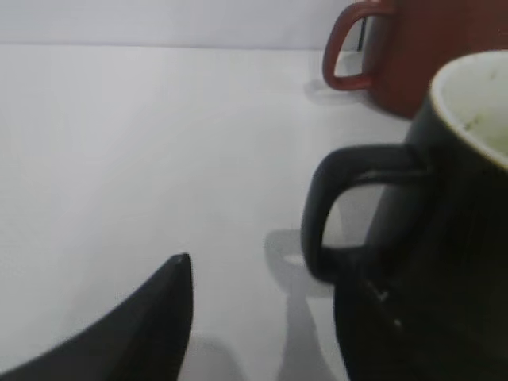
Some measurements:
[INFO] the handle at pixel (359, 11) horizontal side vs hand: Right
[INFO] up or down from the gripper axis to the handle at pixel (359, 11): Up
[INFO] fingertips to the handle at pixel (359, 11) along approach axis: 6.2 inches
